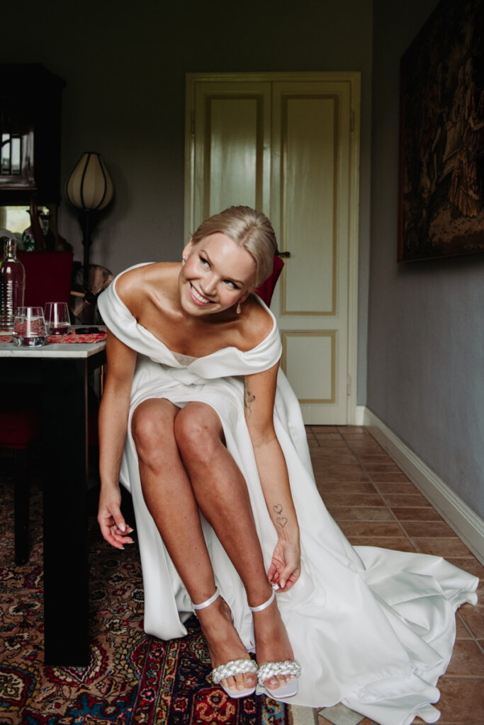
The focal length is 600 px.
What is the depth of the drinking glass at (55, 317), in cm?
182.0
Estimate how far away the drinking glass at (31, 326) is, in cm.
149.2
